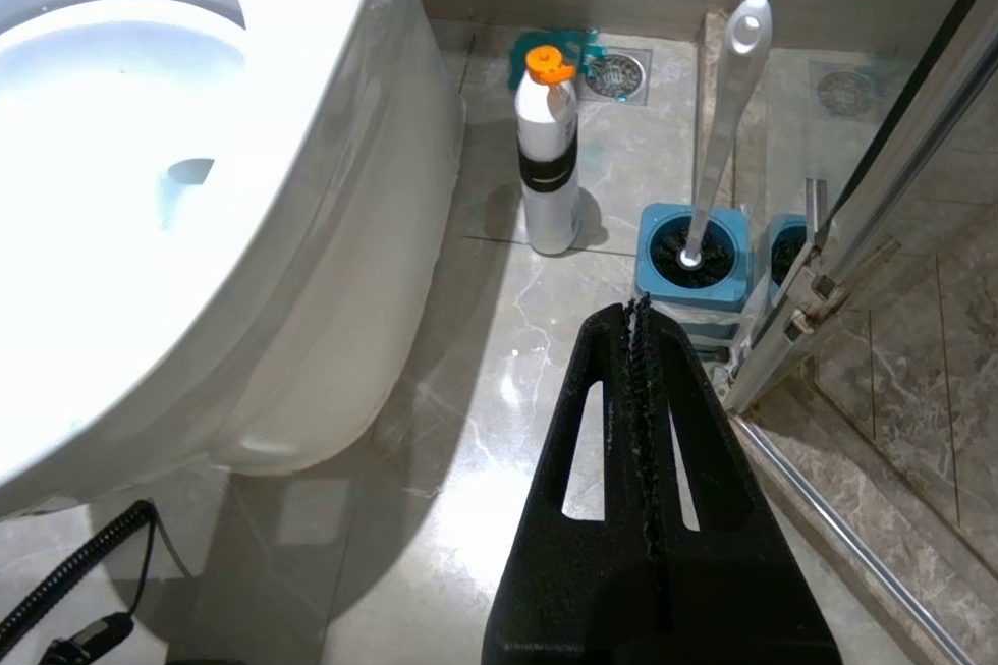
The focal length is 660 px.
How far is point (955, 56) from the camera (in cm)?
25.1
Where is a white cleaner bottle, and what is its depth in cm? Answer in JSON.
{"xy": [545, 95], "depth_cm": 59.8}
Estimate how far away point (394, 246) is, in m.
0.634
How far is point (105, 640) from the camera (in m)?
0.519
